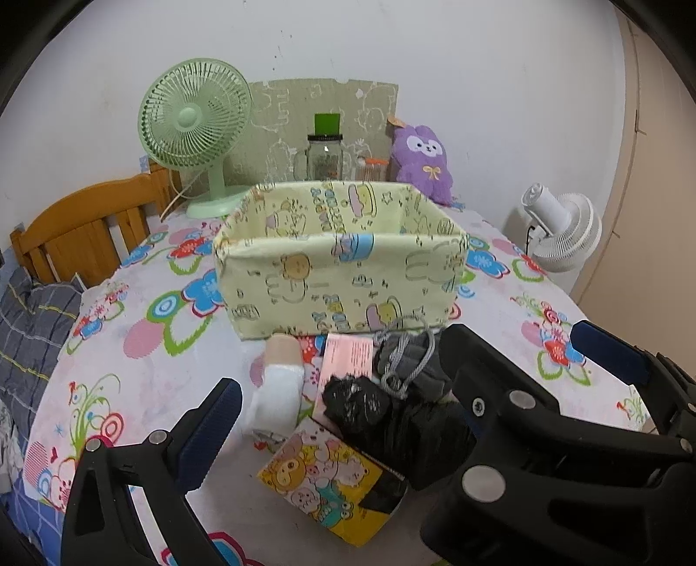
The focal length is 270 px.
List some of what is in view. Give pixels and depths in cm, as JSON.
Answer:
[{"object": "grey corded pouch", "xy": [405, 357], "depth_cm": 17.9}, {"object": "purple plush", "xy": [424, 161], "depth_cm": 51.7}, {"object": "pink packet", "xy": [348, 357], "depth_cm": 20.8}, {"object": "white fan", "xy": [561, 231], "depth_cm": 59.1}, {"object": "rolled white-and-pink sock", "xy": [281, 392], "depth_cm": 17.4}, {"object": "yellow cartoon-print fabric basket", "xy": [339, 270], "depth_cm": 18.9}]

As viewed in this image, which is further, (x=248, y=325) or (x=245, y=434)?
(x=248, y=325)

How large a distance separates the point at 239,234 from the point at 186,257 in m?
0.197

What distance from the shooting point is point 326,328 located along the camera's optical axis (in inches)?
8.88

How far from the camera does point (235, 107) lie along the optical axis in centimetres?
32.5

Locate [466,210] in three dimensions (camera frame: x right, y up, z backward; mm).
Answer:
(262, 211, -539)

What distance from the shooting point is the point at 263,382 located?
0.184 metres

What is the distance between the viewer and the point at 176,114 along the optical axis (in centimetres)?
28.1

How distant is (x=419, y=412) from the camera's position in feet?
0.456

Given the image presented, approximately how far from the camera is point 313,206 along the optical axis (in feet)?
0.974

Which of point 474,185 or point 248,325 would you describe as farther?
point 474,185

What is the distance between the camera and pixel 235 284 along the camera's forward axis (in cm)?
17.9

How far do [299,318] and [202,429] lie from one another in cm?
14.2

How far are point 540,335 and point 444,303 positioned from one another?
13.6cm

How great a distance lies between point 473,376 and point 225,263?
0.161 m

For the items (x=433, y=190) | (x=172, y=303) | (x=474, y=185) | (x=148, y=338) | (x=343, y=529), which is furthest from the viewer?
(x=474, y=185)

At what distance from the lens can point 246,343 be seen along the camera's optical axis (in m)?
0.226

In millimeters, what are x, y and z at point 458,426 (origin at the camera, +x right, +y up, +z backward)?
(58, -66, -127)
